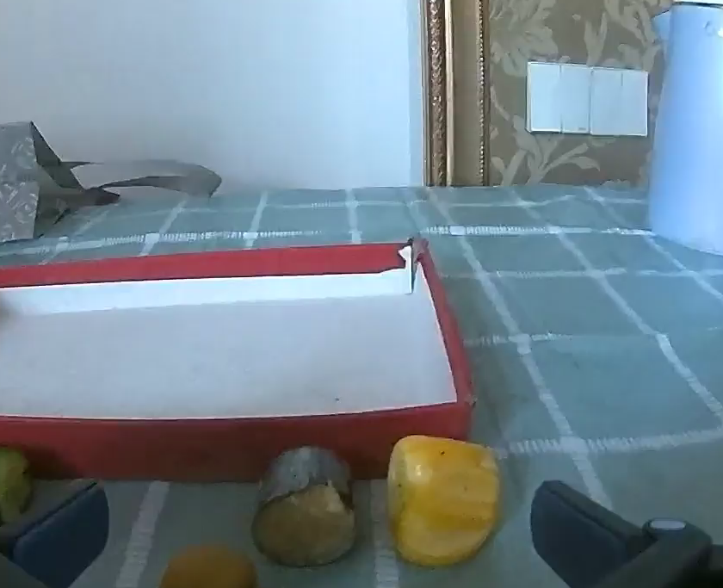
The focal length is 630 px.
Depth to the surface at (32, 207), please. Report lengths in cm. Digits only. 55.9
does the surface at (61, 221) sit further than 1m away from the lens No
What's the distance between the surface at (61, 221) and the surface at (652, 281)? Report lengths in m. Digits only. 0.576
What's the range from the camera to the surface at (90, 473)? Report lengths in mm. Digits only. 250
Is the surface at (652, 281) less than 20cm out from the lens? No
